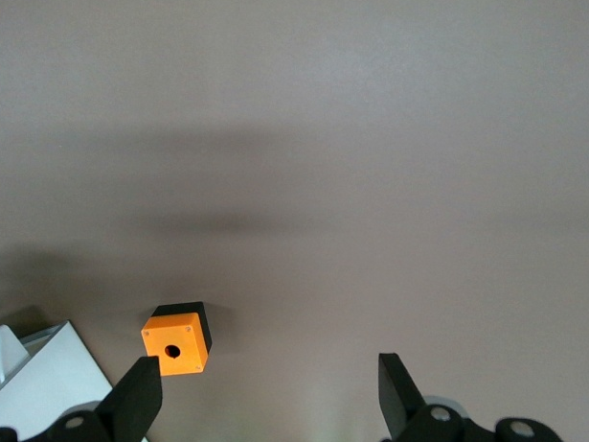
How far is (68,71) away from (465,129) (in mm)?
504

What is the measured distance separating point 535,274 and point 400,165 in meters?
0.26

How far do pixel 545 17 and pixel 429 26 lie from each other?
0.442 feet

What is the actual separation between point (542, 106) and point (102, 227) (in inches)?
23.73

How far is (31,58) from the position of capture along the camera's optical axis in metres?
0.45

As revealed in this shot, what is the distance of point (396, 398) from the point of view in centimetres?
12.2

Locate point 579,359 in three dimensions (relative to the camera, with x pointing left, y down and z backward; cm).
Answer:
(-45.1, 21.8, -57.8)

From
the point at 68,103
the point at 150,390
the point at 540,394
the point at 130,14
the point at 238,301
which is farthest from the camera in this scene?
the point at 540,394

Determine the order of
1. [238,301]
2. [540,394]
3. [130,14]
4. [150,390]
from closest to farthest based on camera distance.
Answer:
1. [150,390]
2. [130,14]
3. [238,301]
4. [540,394]

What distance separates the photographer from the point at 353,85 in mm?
458

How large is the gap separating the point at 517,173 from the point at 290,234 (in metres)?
0.31

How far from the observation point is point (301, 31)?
1.442 ft

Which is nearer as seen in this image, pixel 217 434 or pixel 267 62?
pixel 267 62

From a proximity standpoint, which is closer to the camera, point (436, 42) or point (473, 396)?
point (436, 42)

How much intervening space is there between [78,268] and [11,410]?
0.19m

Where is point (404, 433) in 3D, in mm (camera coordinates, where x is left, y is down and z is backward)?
(-30, 57, -98)

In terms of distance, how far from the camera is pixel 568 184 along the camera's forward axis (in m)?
0.49

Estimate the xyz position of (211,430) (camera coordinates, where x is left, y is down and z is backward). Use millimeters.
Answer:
(144, 362, -630)

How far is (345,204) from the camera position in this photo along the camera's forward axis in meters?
0.50

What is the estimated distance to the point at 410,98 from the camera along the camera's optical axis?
1.515 feet

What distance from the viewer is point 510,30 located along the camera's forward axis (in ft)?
1.44

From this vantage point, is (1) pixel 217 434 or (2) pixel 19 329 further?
(1) pixel 217 434

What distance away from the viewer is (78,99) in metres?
0.47
